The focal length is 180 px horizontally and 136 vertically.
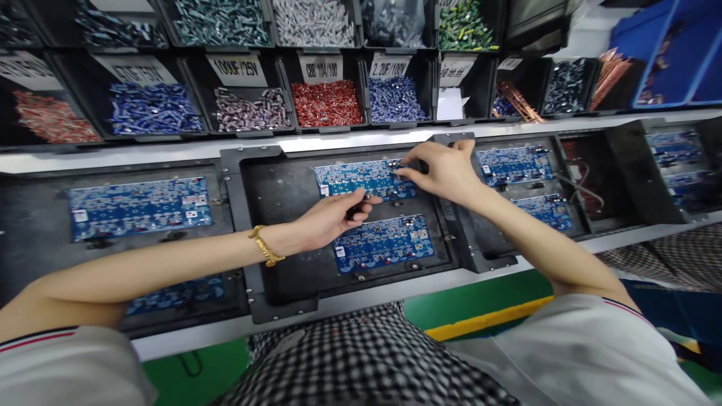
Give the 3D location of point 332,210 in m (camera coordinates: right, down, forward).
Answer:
(-0.029, 0.010, 0.197)

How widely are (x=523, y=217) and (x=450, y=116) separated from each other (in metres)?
0.439

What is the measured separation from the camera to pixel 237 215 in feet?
0.715

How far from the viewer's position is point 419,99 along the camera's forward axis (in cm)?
31.6

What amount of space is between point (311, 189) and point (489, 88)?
15.37 inches

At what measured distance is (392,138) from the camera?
1.002 feet

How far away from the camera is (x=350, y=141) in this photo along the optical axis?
290 millimetres

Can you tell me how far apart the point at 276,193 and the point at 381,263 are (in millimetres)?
220

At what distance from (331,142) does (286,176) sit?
4.01 inches

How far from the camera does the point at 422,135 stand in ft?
1.055

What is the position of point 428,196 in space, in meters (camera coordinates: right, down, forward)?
(0.121, -0.018, 0.306)

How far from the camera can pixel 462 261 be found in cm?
28.5

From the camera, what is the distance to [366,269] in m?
0.278

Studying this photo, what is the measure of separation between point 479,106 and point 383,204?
327mm

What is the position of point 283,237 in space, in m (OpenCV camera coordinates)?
(-0.076, 0.045, 0.180)

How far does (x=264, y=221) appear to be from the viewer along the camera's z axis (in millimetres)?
264

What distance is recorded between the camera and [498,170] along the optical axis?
34.2 centimetres

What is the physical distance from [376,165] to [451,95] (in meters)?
0.429
